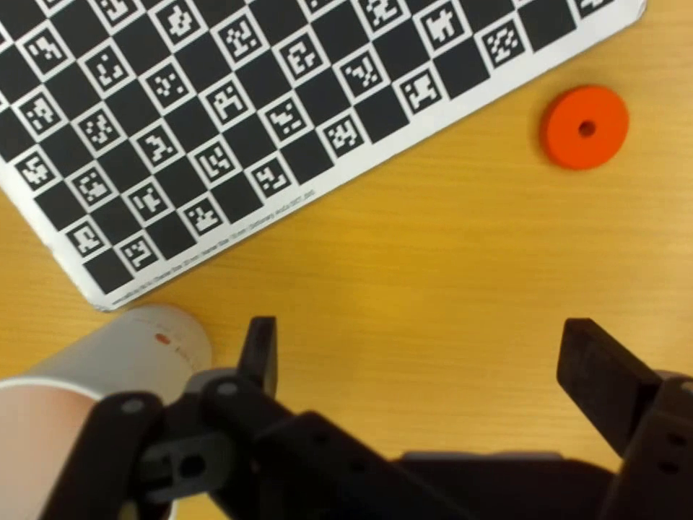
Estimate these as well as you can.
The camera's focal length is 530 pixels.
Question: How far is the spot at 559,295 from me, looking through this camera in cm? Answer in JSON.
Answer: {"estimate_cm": 28.0}

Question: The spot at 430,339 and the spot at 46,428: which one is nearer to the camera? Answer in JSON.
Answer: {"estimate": "spot at 46,428"}

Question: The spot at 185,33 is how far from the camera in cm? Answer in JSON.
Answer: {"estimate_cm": 23.4}

